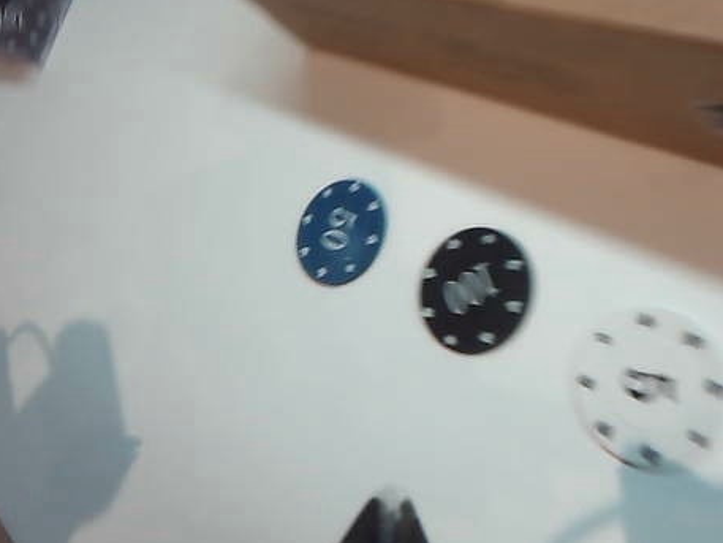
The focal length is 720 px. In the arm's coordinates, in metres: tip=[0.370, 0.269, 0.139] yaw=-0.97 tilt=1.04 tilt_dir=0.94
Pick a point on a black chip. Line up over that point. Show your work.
Black chip: at (476, 290)
Spot straight below the gripper: (627, 516)
Error right in the image ≈ -0.040 m
Error up in the image ≈ 0.062 m
Image right, in the arm's axes = (cos(yaw), sin(yaw)) = (cos(-0.97), sin(-0.97)) = (0.565, -0.825)
Image up, in the arm's axes = (-sin(yaw), cos(yaw)) = (0.825, 0.565)
Move = error right · image right + error up · image up = -0.040 · (0.565, -0.825) + 0.062 · (0.825, 0.565) = (0.029, 0.068) m
New position = tip + move = (0.370, 0.269) + (0.029, 0.068) = (0.399, 0.337) m
Length of the move = √(0.029² + 0.068²) = 0.074 m
Lined up already (within 0.02 m)? 0.074 ≥ 0.02, so no
